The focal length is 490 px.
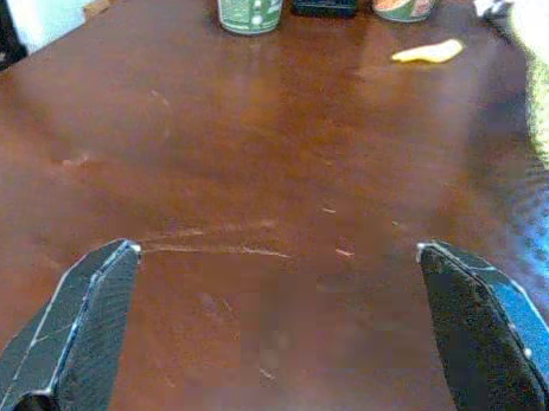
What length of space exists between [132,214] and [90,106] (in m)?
0.140

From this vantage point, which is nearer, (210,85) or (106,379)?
(106,379)

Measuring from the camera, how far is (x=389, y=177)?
326mm

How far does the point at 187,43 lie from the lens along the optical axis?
47.3 cm

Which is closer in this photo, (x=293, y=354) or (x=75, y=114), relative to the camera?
(x=293, y=354)

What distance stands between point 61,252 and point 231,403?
12.8 centimetres

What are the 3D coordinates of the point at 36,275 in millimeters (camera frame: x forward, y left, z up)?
(248, 126, -37)

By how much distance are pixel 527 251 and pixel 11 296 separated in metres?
0.279

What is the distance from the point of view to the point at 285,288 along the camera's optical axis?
0.822 feet

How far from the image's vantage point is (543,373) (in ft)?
0.232

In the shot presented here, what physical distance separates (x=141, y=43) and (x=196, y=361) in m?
0.357

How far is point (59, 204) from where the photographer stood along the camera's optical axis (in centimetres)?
28.9

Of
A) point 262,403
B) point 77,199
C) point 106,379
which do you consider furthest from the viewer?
point 77,199

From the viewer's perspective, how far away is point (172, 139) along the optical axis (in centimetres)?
34.8

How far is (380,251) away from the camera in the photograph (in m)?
0.274

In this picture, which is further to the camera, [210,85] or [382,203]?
[210,85]

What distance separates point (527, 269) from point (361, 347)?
110 mm

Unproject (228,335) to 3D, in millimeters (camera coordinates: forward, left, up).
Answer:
(228, 22, -61)

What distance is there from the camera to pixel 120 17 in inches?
20.47

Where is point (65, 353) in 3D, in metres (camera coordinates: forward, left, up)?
(0.069, 0.031, -0.022)

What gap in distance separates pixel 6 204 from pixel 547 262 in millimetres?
316

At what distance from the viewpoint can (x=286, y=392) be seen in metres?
0.209

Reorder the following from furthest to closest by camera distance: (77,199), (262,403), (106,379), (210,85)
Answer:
(210,85), (77,199), (262,403), (106,379)
